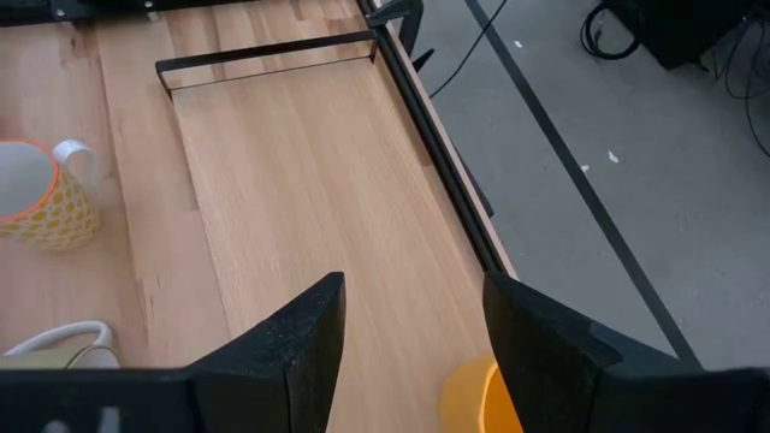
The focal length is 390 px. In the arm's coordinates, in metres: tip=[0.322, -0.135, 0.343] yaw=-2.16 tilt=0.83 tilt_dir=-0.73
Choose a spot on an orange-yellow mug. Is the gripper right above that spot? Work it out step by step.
Orange-yellow mug: pixel (49, 214)
Going straight down, the gripper lands at: (351, 366)
Offset right in the image ~ -0.277 m
Offset up in the image ~ 0.128 m
Image right, in the arm's axes = (cos(yaw), sin(yaw)) = (cos(-2.16), sin(-2.16)) = (-0.556, -0.831)
Image up, in the arm's axes = (-sin(yaw), cos(yaw)) = (0.831, -0.556)
Move = offset right * image right + offset up * image up = -0.277 * (-0.556, -0.831) + 0.128 * (0.831, -0.556) = (0.260, 0.159) m
New position = tip + move = (0.322, -0.135) + (0.260, 0.159) = (0.582, 0.024) m
Length of the move = sqrt(0.260**2 + 0.159**2) = 0.305 m
Lined up (within 0.02 m)? 0.305 >= 0.02, so no
